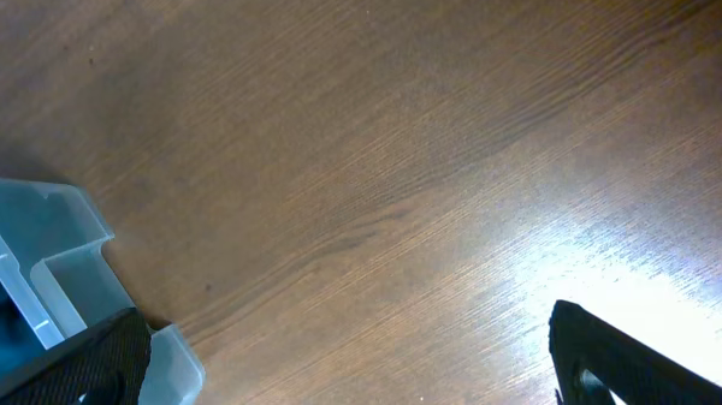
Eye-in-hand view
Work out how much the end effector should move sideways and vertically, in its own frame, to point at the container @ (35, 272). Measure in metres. It's 0.205 m to the left and 0.092 m down.
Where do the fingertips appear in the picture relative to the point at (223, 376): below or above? In the picture, the fingertips are above the point at (223, 376).
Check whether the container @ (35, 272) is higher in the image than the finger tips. Yes.
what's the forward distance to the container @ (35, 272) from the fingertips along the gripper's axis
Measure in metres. Estimated 0.144 m.
